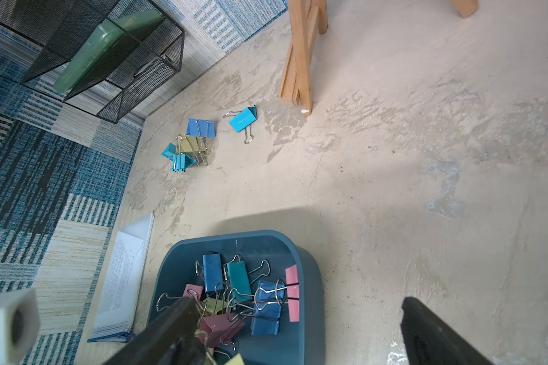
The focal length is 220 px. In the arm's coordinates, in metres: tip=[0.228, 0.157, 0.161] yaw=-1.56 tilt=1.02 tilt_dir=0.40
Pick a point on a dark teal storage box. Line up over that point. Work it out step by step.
Dark teal storage box: pixel (288, 353)
Spot straight below the gripper: (380, 305)
Gap right in the picture ≈ -0.108 m
Gap up in the picture ≈ -0.047 m
Picture right, in the arm's axes = (cos(yaw), sin(yaw)) = (cos(-1.56), sin(-1.56)) = (0.011, -1.000)
Picture up, in the arm's axes = (-sin(yaw), cos(yaw)) = (1.000, 0.011)
Move = gap right · picture right + gap up · picture up = -0.108 · (0.011, -1.000) + (-0.047) · (1.000, 0.011) = (-0.048, 0.107) m
New position = tip + move = (0.228, 0.157) + (-0.048, 0.107) = (0.180, 0.264) m
Distance to move = √((-0.048)² + 0.107²) = 0.117 m
Lined up before the move (within 0.02 m)? 0.117 ≥ 0.02, so no
